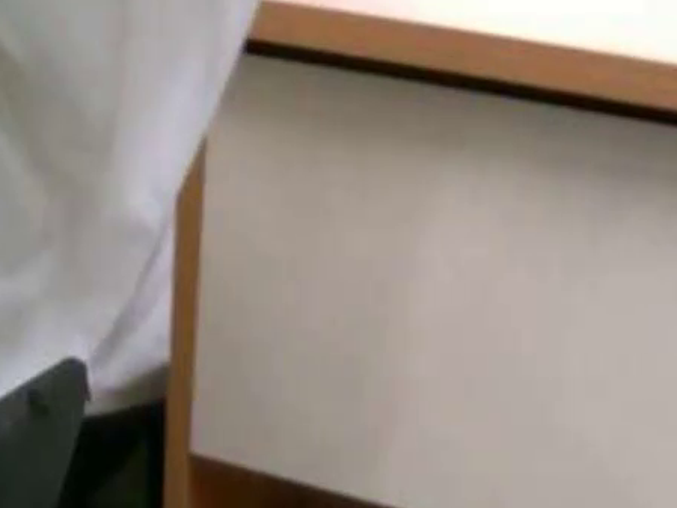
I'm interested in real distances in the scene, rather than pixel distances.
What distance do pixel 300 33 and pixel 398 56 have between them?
0.131 feet

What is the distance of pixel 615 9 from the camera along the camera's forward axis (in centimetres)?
58.5

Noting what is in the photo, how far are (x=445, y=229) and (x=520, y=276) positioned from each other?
0.034m

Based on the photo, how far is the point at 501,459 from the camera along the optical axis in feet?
1.043

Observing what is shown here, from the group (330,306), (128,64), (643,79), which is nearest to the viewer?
(128,64)

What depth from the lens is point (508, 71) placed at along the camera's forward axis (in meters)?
0.283

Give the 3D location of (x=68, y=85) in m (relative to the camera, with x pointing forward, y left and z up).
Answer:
(0.199, 0.072, 0.034)

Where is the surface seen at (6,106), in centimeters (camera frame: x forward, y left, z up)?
(19.9, 8.9, 3.0)

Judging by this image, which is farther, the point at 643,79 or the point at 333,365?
the point at 333,365

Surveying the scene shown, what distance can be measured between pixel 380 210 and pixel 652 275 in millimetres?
109

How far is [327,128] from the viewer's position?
0.313 meters

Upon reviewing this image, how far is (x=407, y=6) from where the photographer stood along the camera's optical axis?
0.621 m

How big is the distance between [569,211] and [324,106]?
0.103 meters

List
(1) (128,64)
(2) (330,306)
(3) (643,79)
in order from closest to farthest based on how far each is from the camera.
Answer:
(1) (128,64) < (3) (643,79) < (2) (330,306)

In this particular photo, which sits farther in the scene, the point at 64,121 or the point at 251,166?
the point at 251,166

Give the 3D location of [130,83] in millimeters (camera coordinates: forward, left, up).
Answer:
(205, 57, 35)

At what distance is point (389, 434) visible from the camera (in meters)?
0.329

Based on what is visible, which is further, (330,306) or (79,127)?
(330,306)

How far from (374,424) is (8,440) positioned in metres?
0.244

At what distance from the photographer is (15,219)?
209mm

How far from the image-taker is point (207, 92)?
213 millimetres

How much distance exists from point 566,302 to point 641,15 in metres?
0.348

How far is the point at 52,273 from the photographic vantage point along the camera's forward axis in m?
0.221
